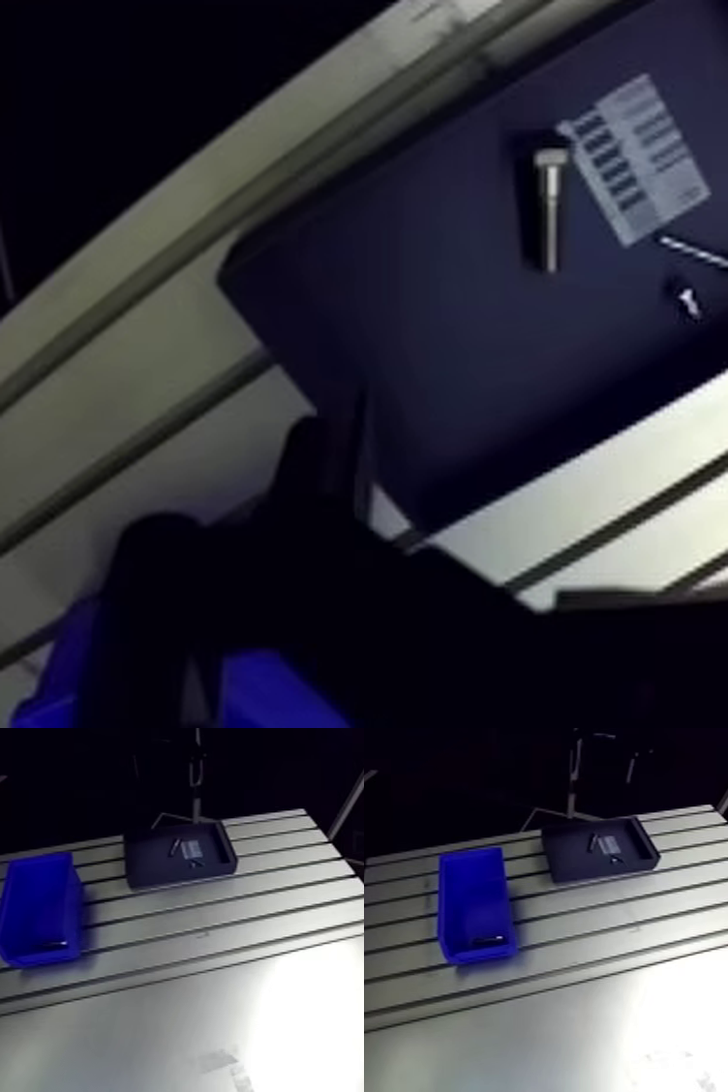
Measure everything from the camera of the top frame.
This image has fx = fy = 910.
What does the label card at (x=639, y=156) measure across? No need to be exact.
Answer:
4 centimetres
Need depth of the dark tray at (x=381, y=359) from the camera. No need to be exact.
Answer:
33 centimetres
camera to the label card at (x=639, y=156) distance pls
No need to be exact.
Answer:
30 centimetres
